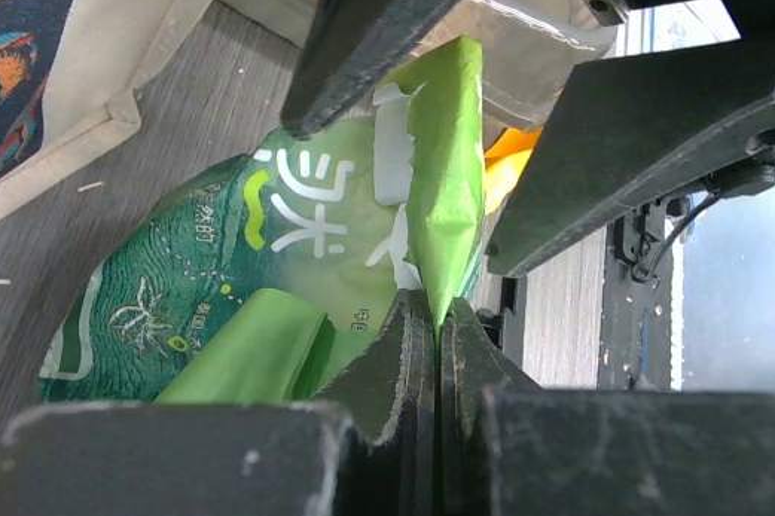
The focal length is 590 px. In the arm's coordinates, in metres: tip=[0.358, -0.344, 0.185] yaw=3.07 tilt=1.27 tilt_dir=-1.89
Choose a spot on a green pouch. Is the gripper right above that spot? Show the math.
Green pouch: pixel (359, 213)
Where the gripper would land: (210, 354)
Error right in the image ≈ -0.016 m (as if seen from straight overhead; perspective puts the point's pixel right of the landing spot)
Error up in the image ≈ 0.024 m
Image right, in the arm's axes = (cos(yaw), sin(yaw)) = (cos(3.07), sin(3.07)) = (-0.997, 0.072)
Image up, in the arm's axes = (-sin(yaw), cos(yaw)) = (-0.072, -0.997)
Move = error right * image right + error up * image up = -0.016 * (-0.997, 0.072) + 0.024 * (-0.072, -0.997) = (0.014, -0.025) m
New position = tip + move = (0.358, -0.344) + (0.014, -0.025) = (0.372, -0.369) m
Length of the move = sqrt(0.014^2 + (-0.025)^2) = 0.029 m
Lined up (within 0.02 m)? 0.029 >= 0.02, so no
